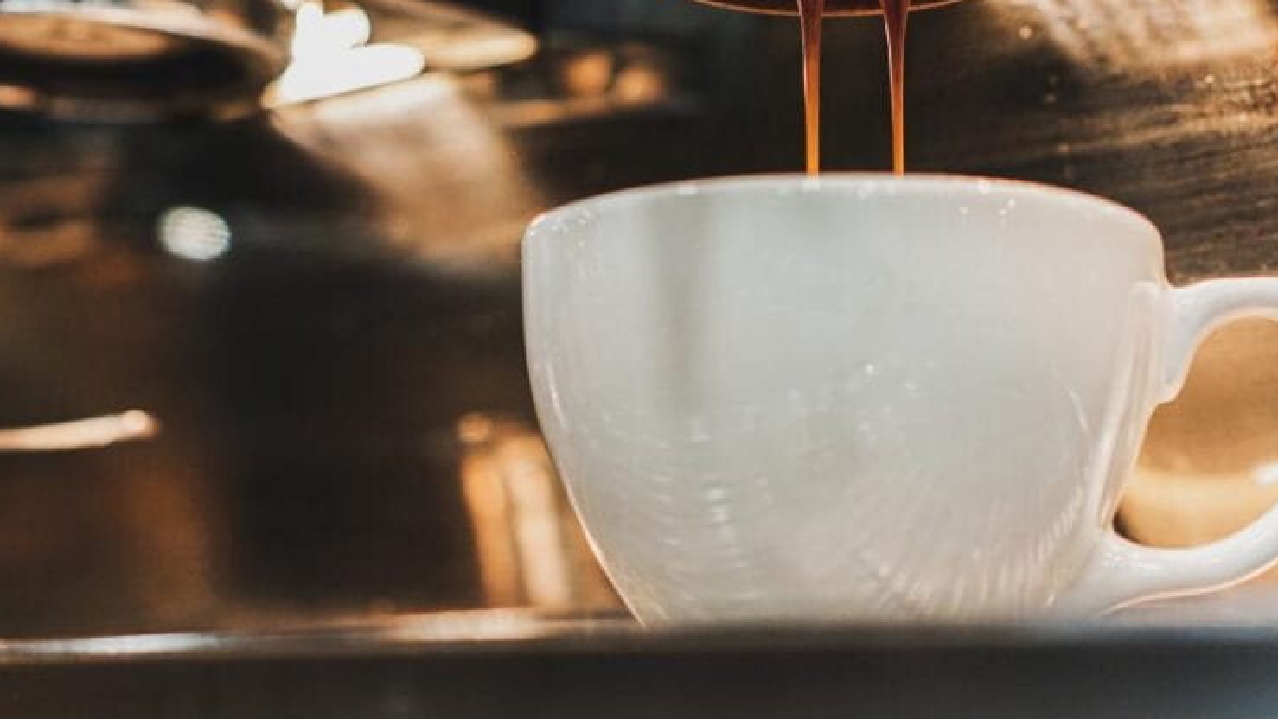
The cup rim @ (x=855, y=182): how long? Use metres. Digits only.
0.093
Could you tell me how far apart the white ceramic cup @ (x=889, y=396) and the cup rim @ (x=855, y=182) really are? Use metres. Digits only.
0.032
